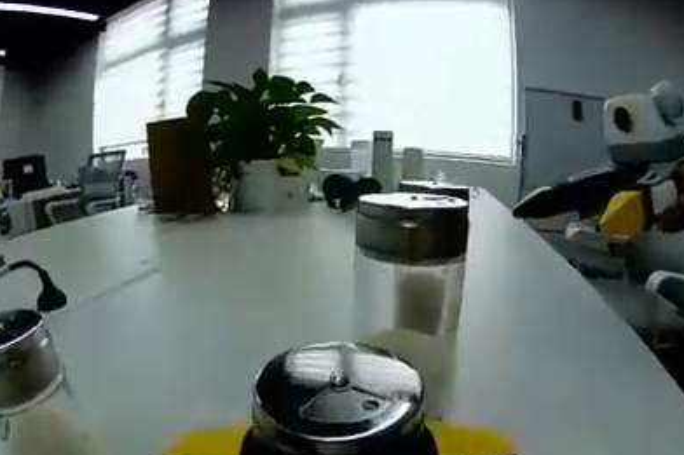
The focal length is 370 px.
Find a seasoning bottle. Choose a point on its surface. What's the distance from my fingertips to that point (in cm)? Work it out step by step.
Where the fingertips would meet: at (334, 408), depth ≈ 12.4 cm
Seasoning bottle: at (412, 236), depth ≈ 14.8 cm
Ahead = object depth − fingertip depth = 14.8 − 12.4 = 2.4 cm
Right of the fingertips ≈ 3.1 cm
Down from the fingertips ≈ -6.3 cm
Distance = √(ahead² + right² + down²) = √(2.4² + 3.1² + (-6.3)²) = 7.4 cm
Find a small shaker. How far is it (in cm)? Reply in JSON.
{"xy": [335, 410], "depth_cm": 7.7}
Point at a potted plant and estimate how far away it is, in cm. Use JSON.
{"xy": [262, 126], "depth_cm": 81.6}
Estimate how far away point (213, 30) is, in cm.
238.5
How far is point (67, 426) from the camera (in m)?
0.104
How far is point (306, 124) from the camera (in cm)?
84.7
